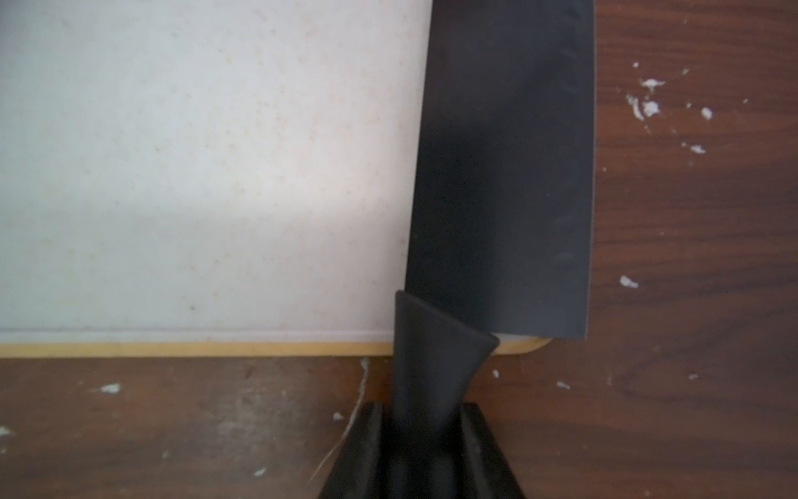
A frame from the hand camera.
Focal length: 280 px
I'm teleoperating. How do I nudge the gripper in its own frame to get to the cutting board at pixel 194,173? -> 7.9 cm left, 6.5 cm up and 4.1 cm forward
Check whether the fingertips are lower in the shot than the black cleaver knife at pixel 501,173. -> yes
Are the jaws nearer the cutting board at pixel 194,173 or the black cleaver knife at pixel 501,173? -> black cleaver knife
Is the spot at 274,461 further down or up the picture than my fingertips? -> down
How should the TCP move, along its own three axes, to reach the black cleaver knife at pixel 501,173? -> 3.6 cm right, 6.5 cm up and 4.5 cm forward
